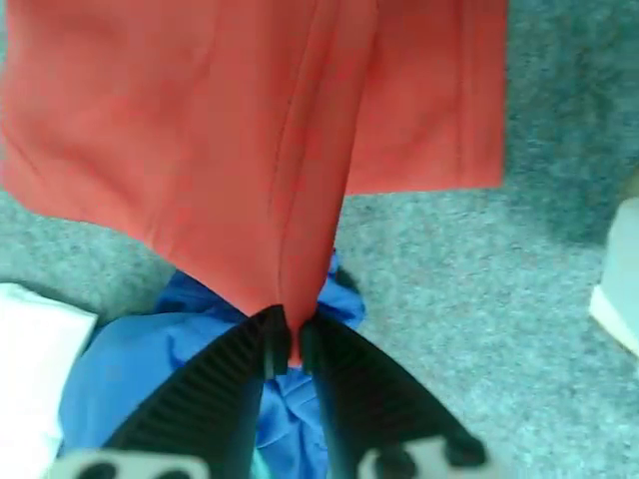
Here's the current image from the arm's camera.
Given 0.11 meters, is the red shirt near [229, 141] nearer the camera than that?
no
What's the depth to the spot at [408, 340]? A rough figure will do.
roughly 0.24 meters
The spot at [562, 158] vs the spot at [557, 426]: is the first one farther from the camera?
no
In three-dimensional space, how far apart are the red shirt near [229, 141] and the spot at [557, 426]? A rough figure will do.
roughly 0.22 meters
